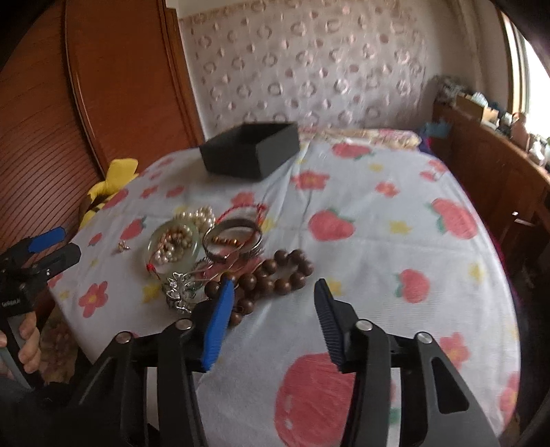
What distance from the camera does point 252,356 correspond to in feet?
0.418

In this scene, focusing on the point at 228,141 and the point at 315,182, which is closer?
the point at 315,182

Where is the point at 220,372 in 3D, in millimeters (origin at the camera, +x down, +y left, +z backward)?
(97, 37, -120)

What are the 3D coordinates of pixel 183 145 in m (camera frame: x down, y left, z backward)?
(-0.569, 0.596, -1.220)

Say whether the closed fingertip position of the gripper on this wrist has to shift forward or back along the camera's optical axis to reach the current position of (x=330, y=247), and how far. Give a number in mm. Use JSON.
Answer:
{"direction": "forward", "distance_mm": 63}

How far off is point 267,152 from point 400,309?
256 mm

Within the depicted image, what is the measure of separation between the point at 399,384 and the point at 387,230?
0.147m

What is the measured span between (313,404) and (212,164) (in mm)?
346

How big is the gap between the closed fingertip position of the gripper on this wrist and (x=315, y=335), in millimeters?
45

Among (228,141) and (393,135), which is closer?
(228,141)

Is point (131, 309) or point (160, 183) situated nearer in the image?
point (131, 309)

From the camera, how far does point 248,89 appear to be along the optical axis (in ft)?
5.802

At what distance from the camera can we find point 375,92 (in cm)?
148.5

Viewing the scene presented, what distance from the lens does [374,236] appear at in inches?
7.58

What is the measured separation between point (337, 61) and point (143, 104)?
163.8 centimetres

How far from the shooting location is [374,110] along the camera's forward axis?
1.615 metres

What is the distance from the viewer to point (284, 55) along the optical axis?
1454 millimetres

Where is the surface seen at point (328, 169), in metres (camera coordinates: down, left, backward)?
(-0.095, -0.082, -0.303)

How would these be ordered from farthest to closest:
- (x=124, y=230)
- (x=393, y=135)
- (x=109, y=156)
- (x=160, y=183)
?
(x=393, y=135)
(x=109, y=156)
(x=160, y=183)
(x=124, y=230)

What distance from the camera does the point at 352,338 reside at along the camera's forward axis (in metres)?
0.070

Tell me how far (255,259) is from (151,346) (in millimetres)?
136

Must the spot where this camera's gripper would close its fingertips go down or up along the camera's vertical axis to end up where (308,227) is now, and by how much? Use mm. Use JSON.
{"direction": "up", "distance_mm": 42}

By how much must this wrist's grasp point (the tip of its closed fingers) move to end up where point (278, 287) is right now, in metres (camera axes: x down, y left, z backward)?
(0.006, -0.002, -0.032)

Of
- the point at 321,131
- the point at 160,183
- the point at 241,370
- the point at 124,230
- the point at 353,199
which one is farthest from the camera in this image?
the point at 321,131

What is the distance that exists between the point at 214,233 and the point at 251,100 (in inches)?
83.65

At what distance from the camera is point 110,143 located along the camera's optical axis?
693mm

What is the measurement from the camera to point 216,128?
2.140 meters
